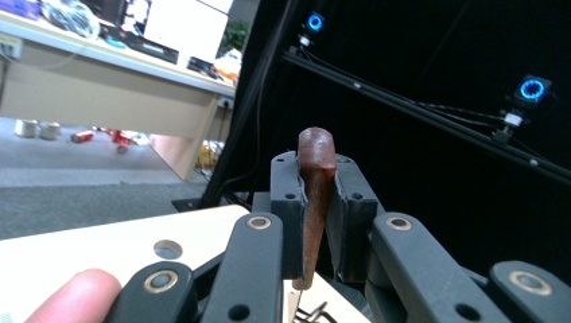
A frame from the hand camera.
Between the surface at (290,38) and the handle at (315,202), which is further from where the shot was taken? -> The surface at (290,38)
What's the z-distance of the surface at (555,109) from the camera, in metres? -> 0.938 m
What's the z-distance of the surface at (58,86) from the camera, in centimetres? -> 132.2 cm
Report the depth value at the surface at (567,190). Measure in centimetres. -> 92.3 cm
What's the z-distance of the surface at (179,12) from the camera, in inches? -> 72.1 in
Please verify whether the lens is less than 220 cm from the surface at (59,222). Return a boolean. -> True
